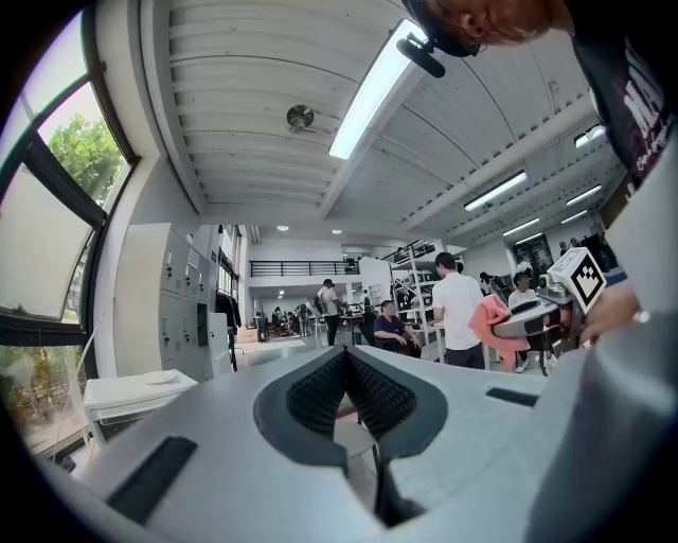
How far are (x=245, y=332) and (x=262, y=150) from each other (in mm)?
5244

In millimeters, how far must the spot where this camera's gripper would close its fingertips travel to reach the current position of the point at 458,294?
1426

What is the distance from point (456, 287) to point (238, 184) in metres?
2.69

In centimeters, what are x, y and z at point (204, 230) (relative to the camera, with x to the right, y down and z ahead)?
(-226.3, -63.8, 214.8)

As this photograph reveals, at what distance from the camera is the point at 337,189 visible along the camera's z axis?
1958mm

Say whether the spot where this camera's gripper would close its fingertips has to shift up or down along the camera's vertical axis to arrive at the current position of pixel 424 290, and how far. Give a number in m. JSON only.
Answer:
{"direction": "down", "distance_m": 0.338}

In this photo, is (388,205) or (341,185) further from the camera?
(388,205)

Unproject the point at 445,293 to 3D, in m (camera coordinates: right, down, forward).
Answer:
(0.883, 0.206, 1.206)

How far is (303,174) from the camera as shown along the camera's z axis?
1.82 metres

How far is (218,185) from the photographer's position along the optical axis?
1.65 meters

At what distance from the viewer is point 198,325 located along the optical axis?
3.715 feet

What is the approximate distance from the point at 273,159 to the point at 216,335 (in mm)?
2084

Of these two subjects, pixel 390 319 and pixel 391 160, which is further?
pixel 390 319

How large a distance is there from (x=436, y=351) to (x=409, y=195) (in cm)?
270.5

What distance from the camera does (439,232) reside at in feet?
13.14

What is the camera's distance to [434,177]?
2.04 metres

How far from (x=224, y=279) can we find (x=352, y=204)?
13.399ft

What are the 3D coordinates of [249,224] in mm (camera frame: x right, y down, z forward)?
(-1444, -705, 2270)

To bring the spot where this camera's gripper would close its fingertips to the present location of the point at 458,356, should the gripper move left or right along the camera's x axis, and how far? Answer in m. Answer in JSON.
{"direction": "right", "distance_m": 0.976}

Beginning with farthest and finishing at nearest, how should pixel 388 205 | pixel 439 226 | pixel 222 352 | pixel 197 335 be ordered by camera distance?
1. pixel 439 226
2. pixel 388 205
3. pixel 222 352
4. pixel 197 335

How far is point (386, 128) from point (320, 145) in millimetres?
716

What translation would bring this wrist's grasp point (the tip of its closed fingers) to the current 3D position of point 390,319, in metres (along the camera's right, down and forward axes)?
(0.704, 0.682, 2.087)

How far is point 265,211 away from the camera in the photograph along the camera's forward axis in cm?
224.4

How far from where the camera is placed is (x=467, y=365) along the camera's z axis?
1.03 meters

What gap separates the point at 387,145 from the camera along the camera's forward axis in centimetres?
151.8

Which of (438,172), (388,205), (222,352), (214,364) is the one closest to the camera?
(214,364)

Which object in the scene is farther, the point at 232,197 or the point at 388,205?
the point at 388,205
